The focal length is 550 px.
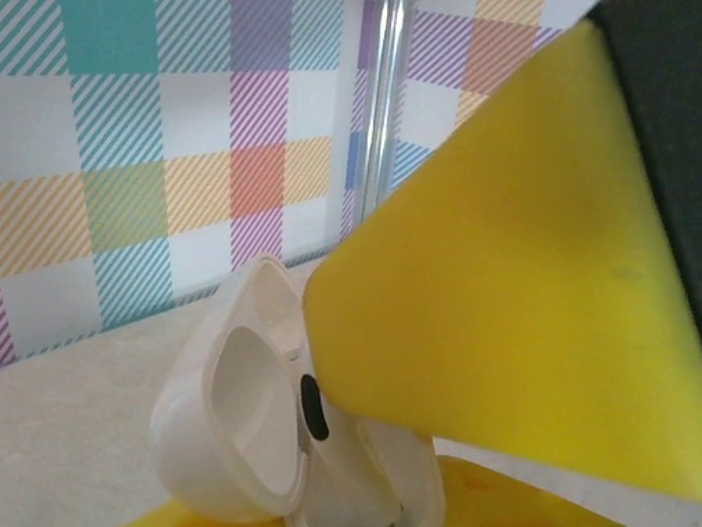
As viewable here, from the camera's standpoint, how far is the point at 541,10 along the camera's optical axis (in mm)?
645

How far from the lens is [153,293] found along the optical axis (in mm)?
638

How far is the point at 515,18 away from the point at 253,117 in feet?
1.116

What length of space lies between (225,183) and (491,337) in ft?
2.140

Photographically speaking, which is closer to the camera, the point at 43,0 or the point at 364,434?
the point at 364,434

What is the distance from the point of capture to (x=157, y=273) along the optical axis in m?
0.633

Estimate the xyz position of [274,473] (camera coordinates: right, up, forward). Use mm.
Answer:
(-9, -25, 65)

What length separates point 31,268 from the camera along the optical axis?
1.712 feet

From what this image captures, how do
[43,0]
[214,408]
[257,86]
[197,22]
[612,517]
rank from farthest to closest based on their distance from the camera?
[257,86], [197,22], [43,0], [612,517], [214,408]

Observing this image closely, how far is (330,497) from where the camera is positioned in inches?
2.65

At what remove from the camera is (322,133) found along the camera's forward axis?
76.6 centimetres

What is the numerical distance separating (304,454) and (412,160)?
0.774 meters

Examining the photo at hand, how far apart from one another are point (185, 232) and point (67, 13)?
249 millimetres

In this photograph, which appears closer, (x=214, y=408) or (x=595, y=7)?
(x=595, y=7)

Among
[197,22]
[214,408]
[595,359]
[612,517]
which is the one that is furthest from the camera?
[197,22]

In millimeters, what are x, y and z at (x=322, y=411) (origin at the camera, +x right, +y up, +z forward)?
(-4, -19, 68)

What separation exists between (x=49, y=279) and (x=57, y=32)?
22.8 centimetres

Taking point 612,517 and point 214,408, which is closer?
point 214,408

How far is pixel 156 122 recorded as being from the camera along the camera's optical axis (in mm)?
572

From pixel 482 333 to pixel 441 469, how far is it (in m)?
0.042

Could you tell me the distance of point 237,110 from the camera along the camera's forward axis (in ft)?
2.115

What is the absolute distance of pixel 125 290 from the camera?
60.7cm

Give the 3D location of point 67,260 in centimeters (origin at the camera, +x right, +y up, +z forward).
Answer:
(-28.3, 0.3, 54.7)
